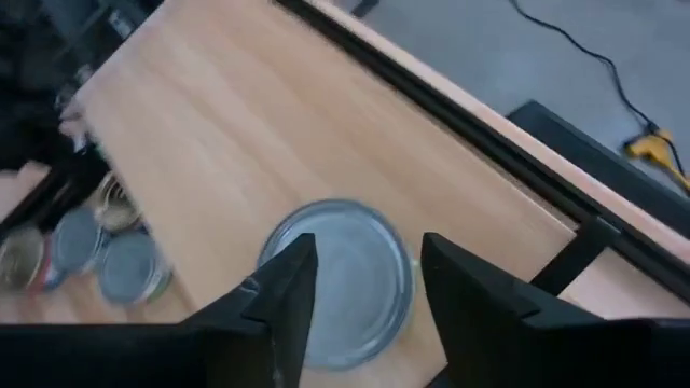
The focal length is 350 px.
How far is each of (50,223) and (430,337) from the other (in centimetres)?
55.5

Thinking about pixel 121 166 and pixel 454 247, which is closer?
pixel 454 247

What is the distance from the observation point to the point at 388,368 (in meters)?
0.188

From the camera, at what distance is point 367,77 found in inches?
9.64

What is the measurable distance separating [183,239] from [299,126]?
11.7cm

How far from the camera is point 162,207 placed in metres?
0.269

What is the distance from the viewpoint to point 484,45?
1.315 m

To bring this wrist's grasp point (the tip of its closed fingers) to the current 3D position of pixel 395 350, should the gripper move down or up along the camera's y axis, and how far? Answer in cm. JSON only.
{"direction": "down", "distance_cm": 6.7}

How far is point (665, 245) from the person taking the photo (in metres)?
0.273

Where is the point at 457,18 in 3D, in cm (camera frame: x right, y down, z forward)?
(45.3, -68.6, 138.0)

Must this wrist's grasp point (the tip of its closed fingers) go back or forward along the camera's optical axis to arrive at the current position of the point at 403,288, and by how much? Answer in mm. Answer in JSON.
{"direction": "forward", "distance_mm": 56}

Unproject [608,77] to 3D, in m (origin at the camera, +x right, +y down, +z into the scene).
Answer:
(0.880, -0.383, 1.153)

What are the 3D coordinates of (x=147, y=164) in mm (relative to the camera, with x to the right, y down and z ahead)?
(-161, -23, 288)

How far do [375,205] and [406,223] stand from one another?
22 mm

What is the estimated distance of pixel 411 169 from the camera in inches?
8.49

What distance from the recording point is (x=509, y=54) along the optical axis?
1277mm

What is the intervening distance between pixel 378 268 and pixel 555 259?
0.261 feet

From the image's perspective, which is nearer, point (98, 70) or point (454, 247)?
point (454, 247)

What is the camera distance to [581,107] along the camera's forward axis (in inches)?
45.27

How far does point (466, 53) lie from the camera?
132.5 cm

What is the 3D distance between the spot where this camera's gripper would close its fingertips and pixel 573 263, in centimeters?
10.2

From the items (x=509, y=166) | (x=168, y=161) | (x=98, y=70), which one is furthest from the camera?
(x=98, y=70)

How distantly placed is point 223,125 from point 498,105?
1.174 m

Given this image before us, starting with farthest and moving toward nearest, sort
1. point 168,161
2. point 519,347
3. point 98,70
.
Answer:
point 98,70 > point 168,161 > point 519,347

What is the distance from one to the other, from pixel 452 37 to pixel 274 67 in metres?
1.294

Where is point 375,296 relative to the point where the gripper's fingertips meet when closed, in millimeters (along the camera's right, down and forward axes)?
(5, 30, 56)
